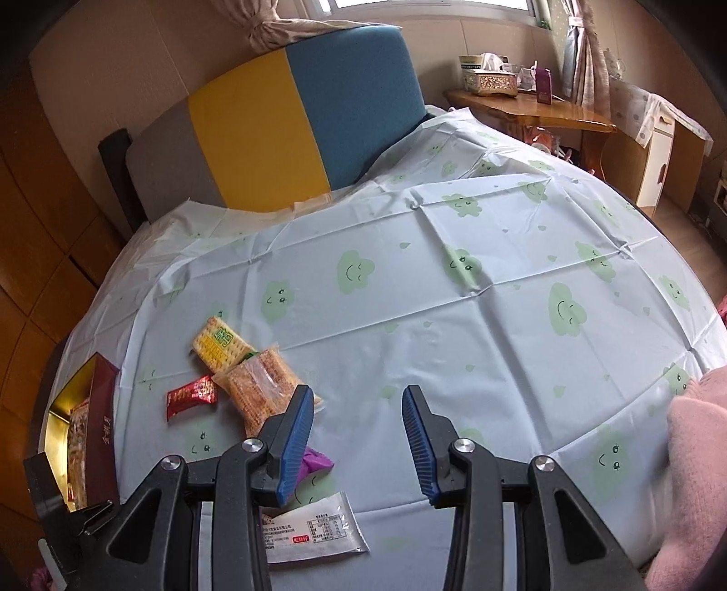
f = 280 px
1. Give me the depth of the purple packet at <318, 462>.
7.6 in
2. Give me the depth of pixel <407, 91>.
25.7 in
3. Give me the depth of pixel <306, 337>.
11.2 in
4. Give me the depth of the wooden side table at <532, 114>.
20.5 in
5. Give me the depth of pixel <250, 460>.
2.8 in
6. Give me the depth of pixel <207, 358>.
10.9 in
